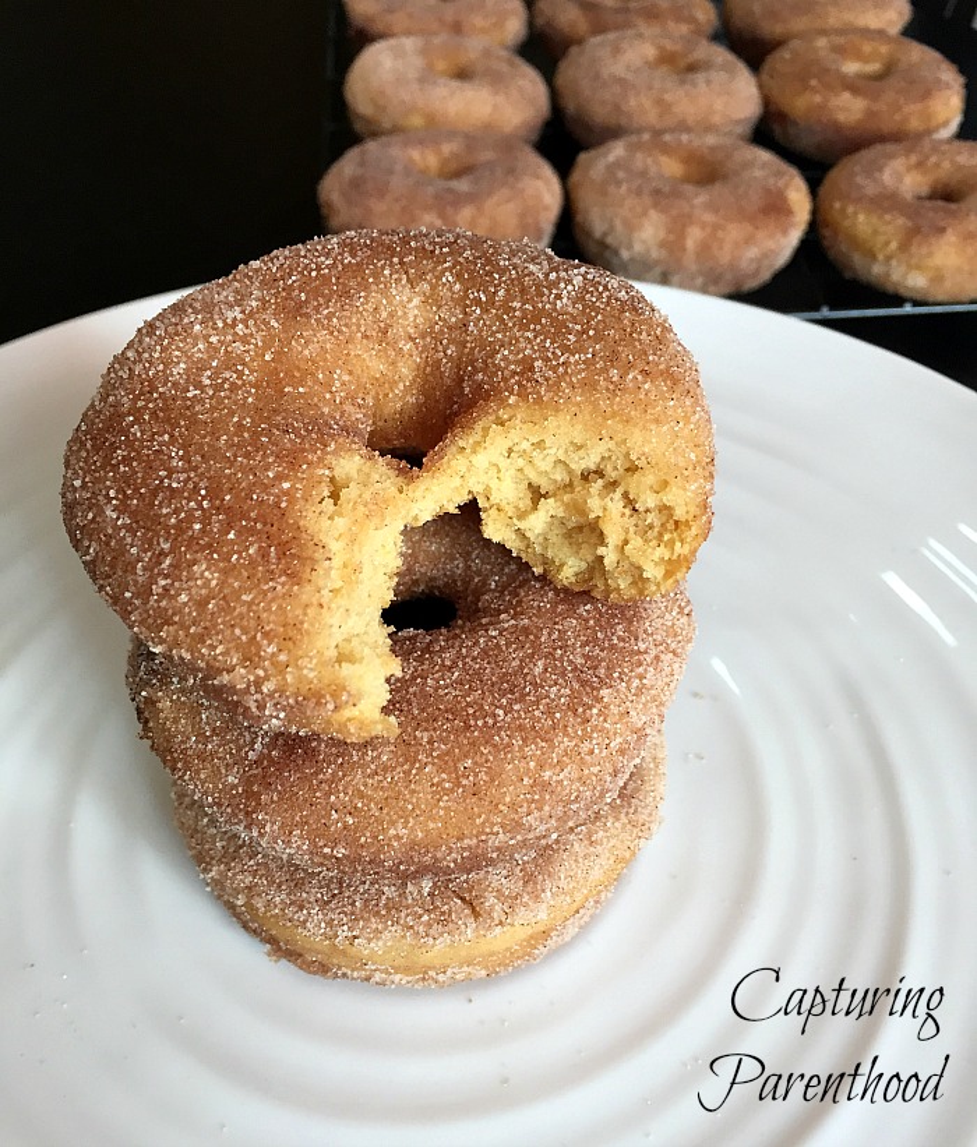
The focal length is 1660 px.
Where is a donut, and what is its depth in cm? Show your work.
Position in the image: (324, 433)
Edge pixels: (73, 533), (692, 371)
Span in pixels = √((692 − 73)² + (533 − 371)²) = 640 px
Physical span ≈ 7.7 cm
Distance = focal length × physical span / span in pixels = 1660 × 7.7 / 640 = 20.0 cm
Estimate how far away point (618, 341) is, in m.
0.203
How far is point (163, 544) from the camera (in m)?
0.186
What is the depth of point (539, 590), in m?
0.212
